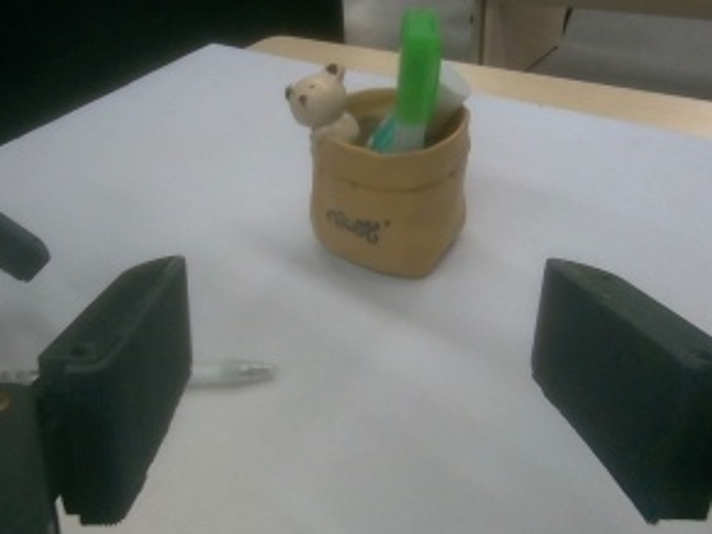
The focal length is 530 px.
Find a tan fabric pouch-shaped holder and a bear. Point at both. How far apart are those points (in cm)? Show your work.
Tan fabric pouch-shaped holder: pixel (388, 198), depth ≈ 24.8 cm
Bear: pixel (315, 96), depth ≈ 24.1 cm
Gap across the image ≈ 5.7 cm
Depth gap = 24.8 - 24.1 = 0.7 cm
Straight-line distance = √(gap across the image² + depth gap²) = √(5.7² + 0.7²) = 5.7 cm
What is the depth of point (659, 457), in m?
0.07
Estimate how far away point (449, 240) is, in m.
0.28
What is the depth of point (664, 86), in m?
1.75
